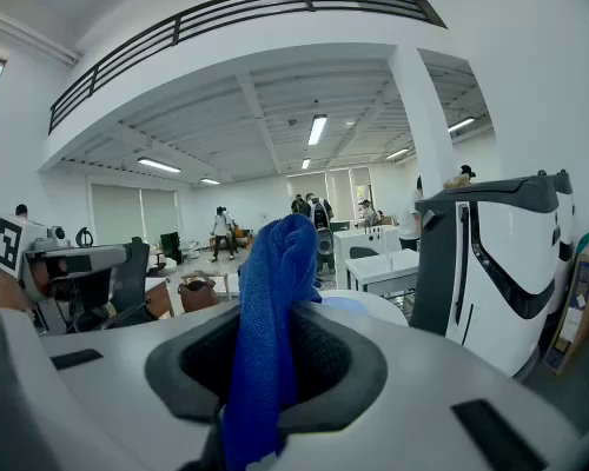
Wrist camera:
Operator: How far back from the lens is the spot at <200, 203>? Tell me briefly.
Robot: The estimated depth of the spot at <200, 203> from the camera is 196.9 inches.
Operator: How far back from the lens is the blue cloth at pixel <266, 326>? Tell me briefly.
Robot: The estimated depth of the blue cloth at pixel <266, 326> from the camera is 3.3 inches.
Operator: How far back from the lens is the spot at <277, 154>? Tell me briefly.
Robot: The estimated depth of the spot at <277, 154> from the camera is 171.6 inches.
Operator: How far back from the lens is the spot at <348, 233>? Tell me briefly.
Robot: The estimated depth of the spot at <348, 233> from the camera is 153.5 inches.
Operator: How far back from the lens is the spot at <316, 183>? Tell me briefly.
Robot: The estimated depth of the spot at <316, 183> from the camera is 205.8 inches.
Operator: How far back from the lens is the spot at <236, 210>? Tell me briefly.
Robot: The estimated depth of the spot at <236, 210> from the camera is 202.0 inches.
